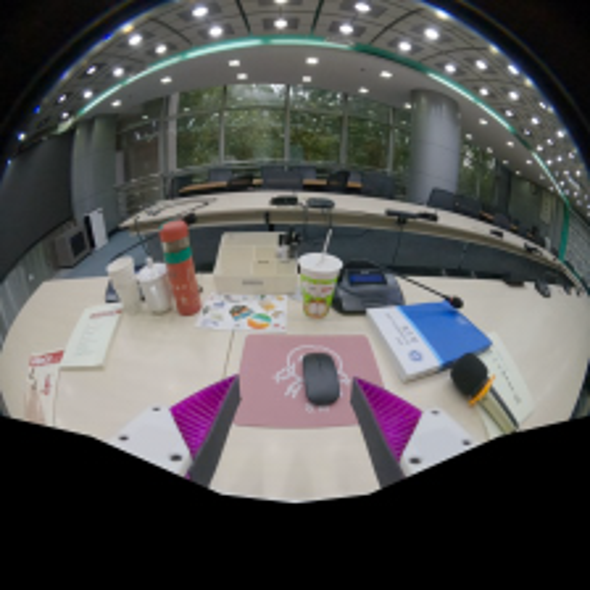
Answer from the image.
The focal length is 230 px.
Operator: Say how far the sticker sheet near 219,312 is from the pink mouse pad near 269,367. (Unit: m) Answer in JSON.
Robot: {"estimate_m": 0.212}
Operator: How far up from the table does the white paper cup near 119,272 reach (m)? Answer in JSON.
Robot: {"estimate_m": 0.142}
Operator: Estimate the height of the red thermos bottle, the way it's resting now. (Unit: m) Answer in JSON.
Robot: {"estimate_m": 0.216}
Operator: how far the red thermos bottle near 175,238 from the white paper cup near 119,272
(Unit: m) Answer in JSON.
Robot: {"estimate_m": 0.187}
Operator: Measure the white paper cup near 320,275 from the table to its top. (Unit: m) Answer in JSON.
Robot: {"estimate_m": 0.134}
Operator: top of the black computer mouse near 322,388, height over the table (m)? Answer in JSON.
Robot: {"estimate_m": 0.020}
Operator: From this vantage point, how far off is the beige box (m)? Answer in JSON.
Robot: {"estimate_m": 0.620}
